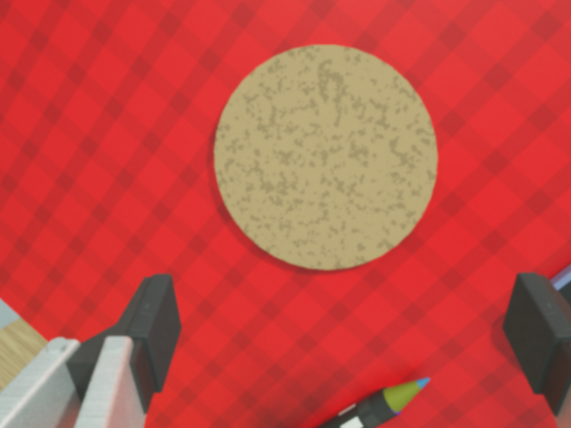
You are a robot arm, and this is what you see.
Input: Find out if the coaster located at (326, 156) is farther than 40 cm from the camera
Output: No.
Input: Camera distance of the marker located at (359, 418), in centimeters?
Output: Maybe 22.2 cm.
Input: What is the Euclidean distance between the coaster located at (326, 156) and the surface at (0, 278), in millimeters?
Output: Around 196 mm.
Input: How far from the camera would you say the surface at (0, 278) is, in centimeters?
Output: It's roughly 26.8 cm from the lens.
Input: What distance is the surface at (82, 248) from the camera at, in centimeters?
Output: The surface at (82, 248) sits about 25.1 cm away.
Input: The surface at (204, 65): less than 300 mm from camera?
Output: Yes.
